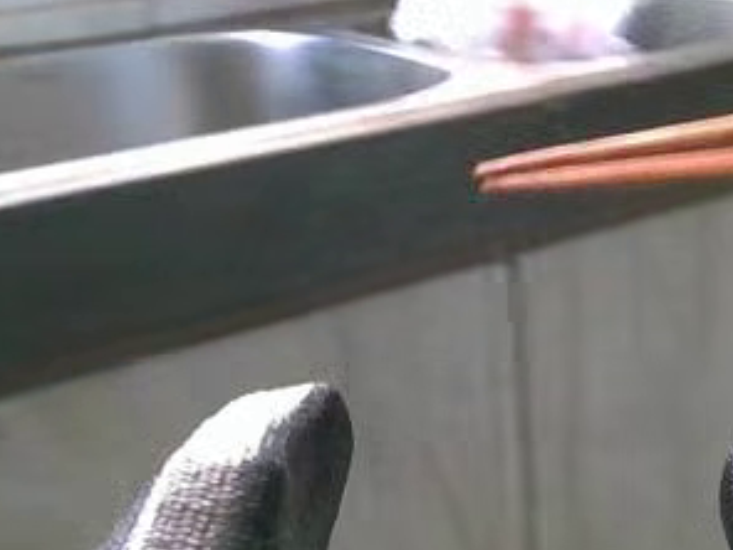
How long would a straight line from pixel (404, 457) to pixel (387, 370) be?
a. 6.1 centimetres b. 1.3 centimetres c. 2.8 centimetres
a.
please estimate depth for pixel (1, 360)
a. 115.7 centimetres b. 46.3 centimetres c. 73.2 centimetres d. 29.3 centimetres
b.
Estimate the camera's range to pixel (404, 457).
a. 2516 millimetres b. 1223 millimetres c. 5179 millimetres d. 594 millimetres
d.
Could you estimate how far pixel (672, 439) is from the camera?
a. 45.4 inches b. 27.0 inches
b.
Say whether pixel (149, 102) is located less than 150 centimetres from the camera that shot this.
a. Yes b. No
a.
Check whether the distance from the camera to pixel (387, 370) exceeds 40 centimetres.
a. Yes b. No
a.
